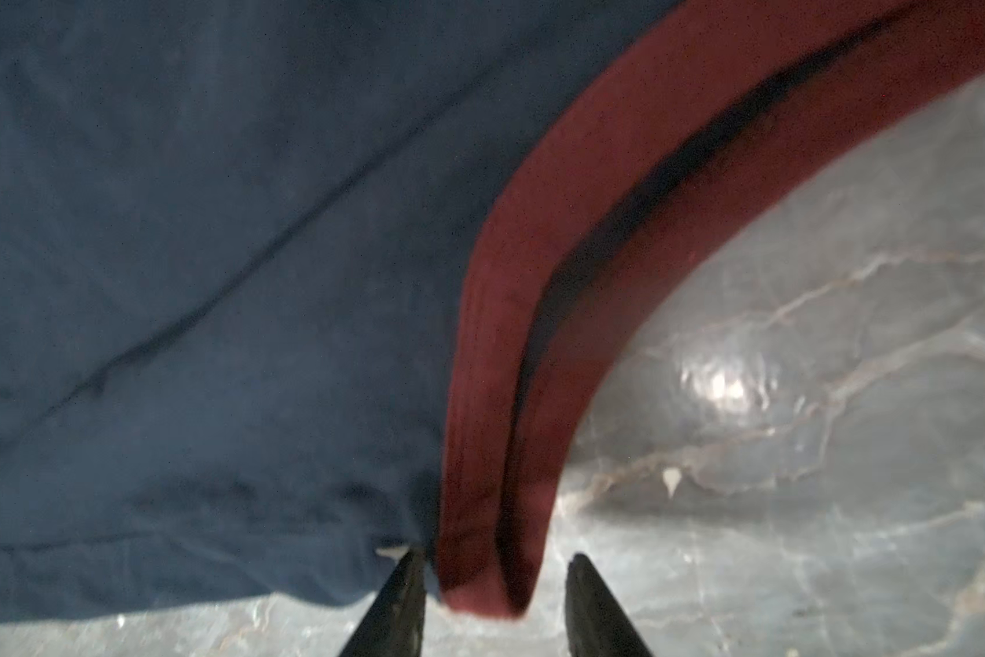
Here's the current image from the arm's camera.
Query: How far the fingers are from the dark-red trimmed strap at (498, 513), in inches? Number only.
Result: 0.6
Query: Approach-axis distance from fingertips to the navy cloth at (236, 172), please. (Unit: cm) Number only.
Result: 3.4
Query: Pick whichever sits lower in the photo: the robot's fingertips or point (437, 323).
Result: the robot's fingertips
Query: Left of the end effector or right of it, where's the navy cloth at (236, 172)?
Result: left
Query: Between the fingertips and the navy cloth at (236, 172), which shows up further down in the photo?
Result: the fingertips
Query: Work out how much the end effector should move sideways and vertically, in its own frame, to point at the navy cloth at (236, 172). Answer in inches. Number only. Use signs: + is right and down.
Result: [-2.2, -3.2]
